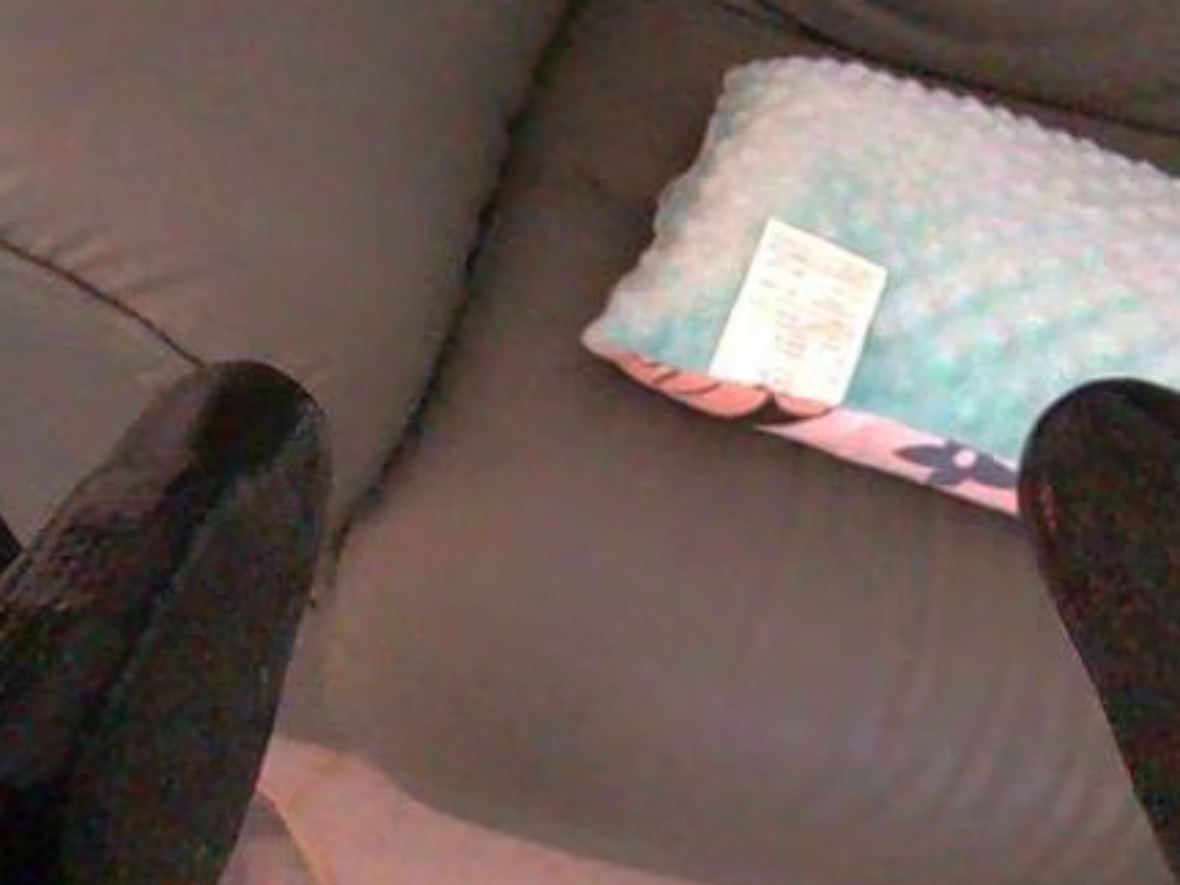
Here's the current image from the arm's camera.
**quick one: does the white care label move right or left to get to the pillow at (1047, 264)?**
right

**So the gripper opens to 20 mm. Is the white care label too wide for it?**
yes

